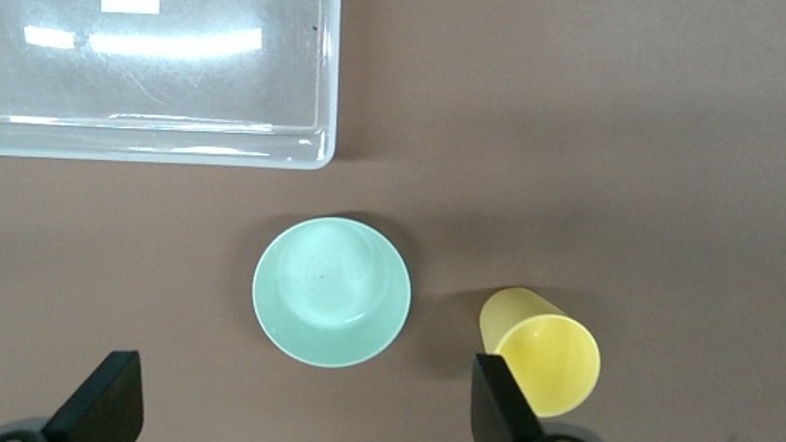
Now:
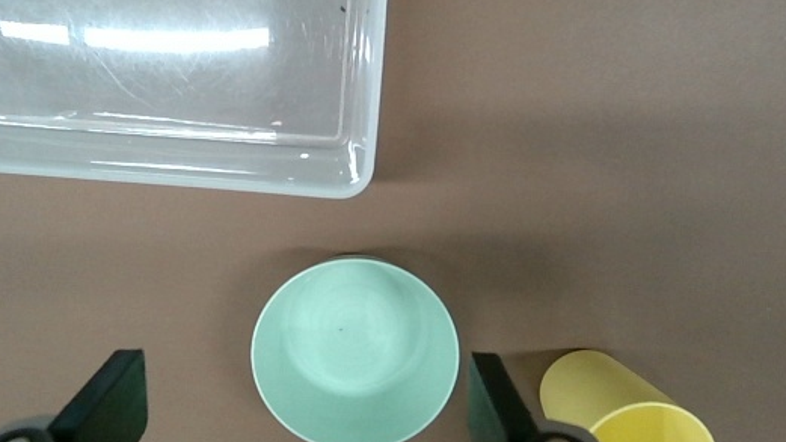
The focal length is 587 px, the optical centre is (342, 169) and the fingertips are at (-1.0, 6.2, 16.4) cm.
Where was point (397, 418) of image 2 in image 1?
[367, 341]
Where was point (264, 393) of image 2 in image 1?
[265, 326]
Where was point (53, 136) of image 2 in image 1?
[95, 132]
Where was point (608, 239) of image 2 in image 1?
[527, 201]
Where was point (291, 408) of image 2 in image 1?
[285, 337]
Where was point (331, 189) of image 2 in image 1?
[305, 163]
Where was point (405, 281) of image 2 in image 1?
[370, 236]
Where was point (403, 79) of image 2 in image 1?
[363, 79]
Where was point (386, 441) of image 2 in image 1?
[359, 357]
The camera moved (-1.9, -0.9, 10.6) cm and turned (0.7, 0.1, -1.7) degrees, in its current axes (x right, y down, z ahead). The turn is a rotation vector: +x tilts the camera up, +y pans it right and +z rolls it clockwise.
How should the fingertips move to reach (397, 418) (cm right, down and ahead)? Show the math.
Same point in image 1: (367, 341)
Lens distortion: small
With the camera's turn undone = (367, 341) rotated by (-0.7, -0.1, 1.7) degrees = (361, 349)
Disparity in y = 349 − 418 = -69 px
Pixels from centre = 349 − 169 = 180 px
Depth = (focal length × move down − pixels from centre × move ahead) / disparity = (587 × (-0.9) − 180 × 10.6) / (-69) = (-528.3 − 1908) / (-69) = -2436.3 / (-69) = 35.3 cm
Right of the camera = (x − centre x) × depth / focal length = (397 − 342) × 35.3 / 587 = 3.3 cm
Down from the camera = (y − centre y) × depth / focal length = (418 − 169) × 35.3 / 587 = 15.0 cm
From the fingertips = (right, down, depth) − fingertips = (3.3, 15.0, 35.3) − (-1.0, 6.2, 16.4) = (4.3, 8.8, 18.9) cm
Between the fingers? no
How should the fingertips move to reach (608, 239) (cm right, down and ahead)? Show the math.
Same point in image 1: (527, 201)
Lens distortion: small
With the camera's turn undone = (527, 201) rotated by (-0.7, -0.1, 1.7) degrees = (525, 214)
Disparity in x = 525 − 608 = -83 px
Pixels from centre = 525 − 342 = 183 px
Depth = (focal length × move right − pixels from centre × move ahead) / disparity = (587 × (-1.9) − 183 × 10.6) / (-83) = (-1115.3 − 1939.8) / (-83) = -3055.1 / (-83) = 36.8 cm
Right of the camera ≈ 16.9 cm
Down from the camera ≈ 4.4 cm
From the fingertips = (right, down, depth) − fingertips = (16.9, 4.4, 36.8) − (-1.0, 6.2, 16.4) = (17.9, -1.8, 20.4) cm
Between the fingers? no
